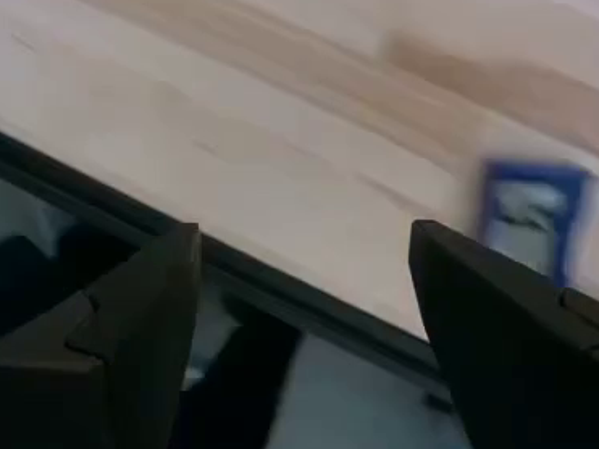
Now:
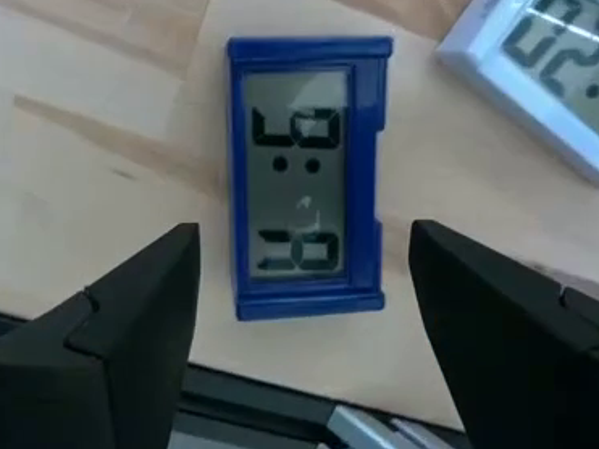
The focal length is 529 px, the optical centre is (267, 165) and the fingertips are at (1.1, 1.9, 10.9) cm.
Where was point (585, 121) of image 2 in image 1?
out of view
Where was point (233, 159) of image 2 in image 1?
[479, 226]
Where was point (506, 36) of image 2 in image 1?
out of view
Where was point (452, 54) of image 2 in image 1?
out of view
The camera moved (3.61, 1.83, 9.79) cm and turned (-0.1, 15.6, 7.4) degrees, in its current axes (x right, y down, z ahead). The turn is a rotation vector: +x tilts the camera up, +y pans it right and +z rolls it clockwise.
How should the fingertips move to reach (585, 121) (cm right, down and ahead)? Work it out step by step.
Same point in image 1: out of view, so can't triangulate
Depth ≈ 12.2 cm
Right of the camera = (x - centre x) × depth / focal length = (585 - 267) × 12.2 / 529 = 7.3 cm
Down from the camera = (y - centre y) × depth / focal length = (121 - 165) × 12.2 / 529 = -1.0 cm
From the fingertips = (right, down, depth) - fingertips = (7.3, -1.0, 12.2) - (1.1, 1.9, 10.9) = (6.2, -2.9, 1.3) cm
Between the fingers? no
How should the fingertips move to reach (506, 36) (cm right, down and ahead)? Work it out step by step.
Same point in image 1: out of view, so can't triangulate
Depth ≈ 11.5 cm
Right of the camera = (x - centre x) × depth / focal length = (506 - 267) × 11.5 / 529 = 5.2 cm
Down from the camera = (y - centre y) × depth / focal length = (36 - 165) × 11.5 / 529 = -2.8 cm
From the fingertips = (right, down, depth) - fingertips = (5.2, -2.8, 11.5) - (1.1, 1.9, 10.9) = (4.1, -4.7, 0.6) cm
Between the fingers? no
